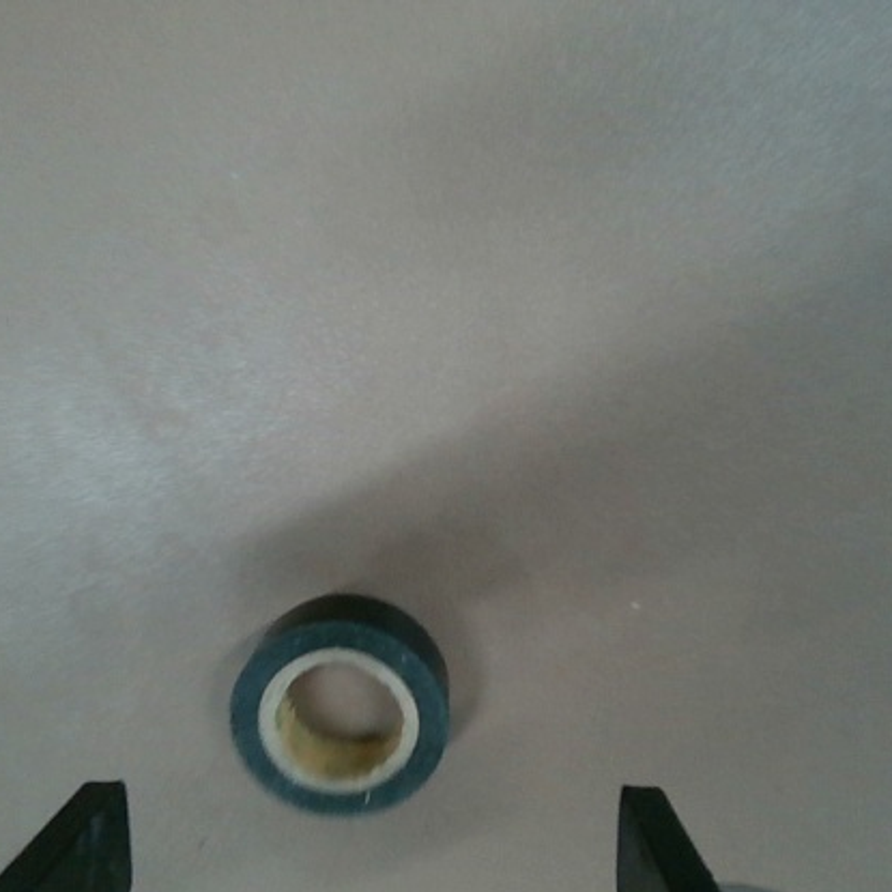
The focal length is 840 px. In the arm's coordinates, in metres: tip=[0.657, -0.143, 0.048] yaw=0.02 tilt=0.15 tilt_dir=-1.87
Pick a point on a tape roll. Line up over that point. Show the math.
Tape roll: pixel (342, 703)
Where the gripper would land: (388, 755)
Gap right in the picture ≈ -0.013 m
Gap up in the picture ≈ 0.006 m
Picture right, in the arm's axes = (cos(yaw), sin(yaw)) = (cos(0.02), sin(0.02)) = (1.000, 0.020)
Picture up, in the arm's axes = (-sin(yaw), cos(yaw)) = (-0.020, 1.000)
Move = gap right · picture right + gap up · picture up = -0.013 · (1.000, 0.020) + 0.006 · (-0.020, 1.000) = (-0.013, 0.006) m
Goal = tip + move = (0.657, -0.143) + (-0.013, 0.006) = (0.644, -0.137) m
Length of the move = √((-0.013)² + 0.006²) = 0.014 m
Lined up already (within 0.02 m)? 0.014 < 0.02, so yes
